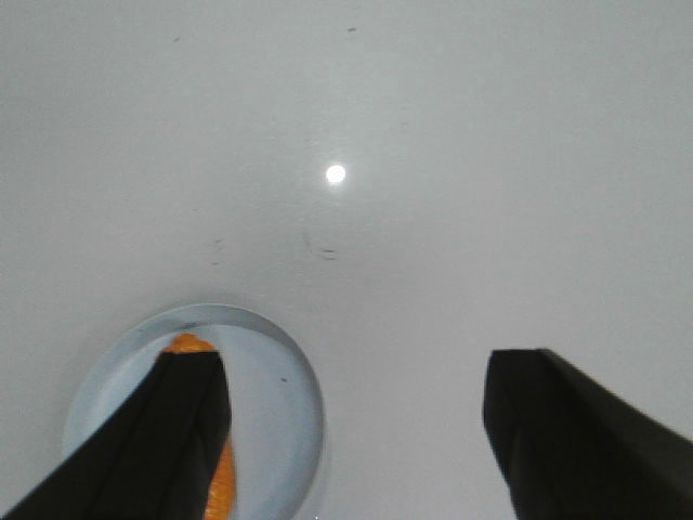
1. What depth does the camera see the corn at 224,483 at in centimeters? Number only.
34.9
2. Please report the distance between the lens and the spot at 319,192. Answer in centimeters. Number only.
44.4
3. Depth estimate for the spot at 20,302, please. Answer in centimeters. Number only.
41.7
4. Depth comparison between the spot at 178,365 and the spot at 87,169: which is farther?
spot at 87,169
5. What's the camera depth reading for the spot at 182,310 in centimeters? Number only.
41.0
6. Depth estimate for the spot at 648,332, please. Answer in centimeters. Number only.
40.4
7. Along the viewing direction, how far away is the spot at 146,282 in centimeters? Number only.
42.1
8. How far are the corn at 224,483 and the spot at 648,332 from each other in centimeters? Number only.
32.3
